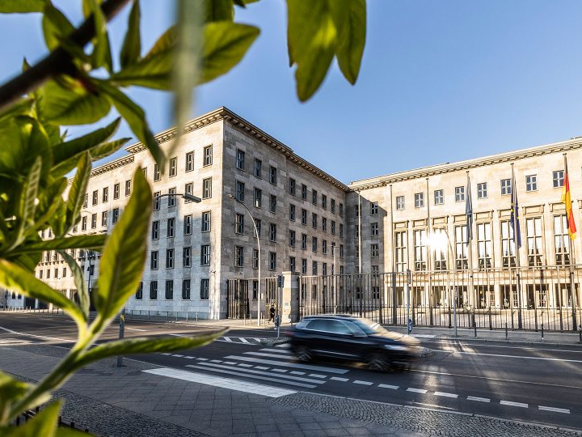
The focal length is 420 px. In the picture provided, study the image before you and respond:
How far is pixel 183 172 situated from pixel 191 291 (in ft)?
37.9

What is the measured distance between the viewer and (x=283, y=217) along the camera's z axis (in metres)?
44.7

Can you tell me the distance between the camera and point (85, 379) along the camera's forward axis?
36.4 feet

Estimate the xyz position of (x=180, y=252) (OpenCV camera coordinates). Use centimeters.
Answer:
(-1054, 319, 3927)

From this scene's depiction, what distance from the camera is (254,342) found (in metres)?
20.1

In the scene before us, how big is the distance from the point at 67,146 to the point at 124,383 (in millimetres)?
11867

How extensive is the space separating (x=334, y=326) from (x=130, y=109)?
15262 mm

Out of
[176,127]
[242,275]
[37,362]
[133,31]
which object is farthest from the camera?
[242,275]

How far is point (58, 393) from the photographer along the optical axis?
30.9 feet

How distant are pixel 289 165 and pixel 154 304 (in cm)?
2068

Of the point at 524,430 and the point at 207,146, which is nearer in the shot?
the point at 524,430

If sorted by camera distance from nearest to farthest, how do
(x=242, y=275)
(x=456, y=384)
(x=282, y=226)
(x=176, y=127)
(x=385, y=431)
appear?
(x=176, y=127)
(x=385, y=431)
(x=456, y=384)
(x=242, y=275)
(x=282, y=226)

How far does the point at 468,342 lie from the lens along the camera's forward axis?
68.4 ft

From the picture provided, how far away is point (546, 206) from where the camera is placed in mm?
43971

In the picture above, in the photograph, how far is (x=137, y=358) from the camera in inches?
611

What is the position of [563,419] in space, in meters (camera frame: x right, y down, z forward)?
(5.60, 4.13, 8.76)

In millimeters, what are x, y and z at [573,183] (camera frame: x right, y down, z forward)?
(28529, -3562, 43144)

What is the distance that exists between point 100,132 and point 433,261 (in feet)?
169

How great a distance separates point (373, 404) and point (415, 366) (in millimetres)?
5257

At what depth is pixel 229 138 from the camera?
38320 mm

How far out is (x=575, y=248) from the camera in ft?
138

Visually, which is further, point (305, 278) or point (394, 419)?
point (305, 278)

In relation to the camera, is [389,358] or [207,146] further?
[207,146]
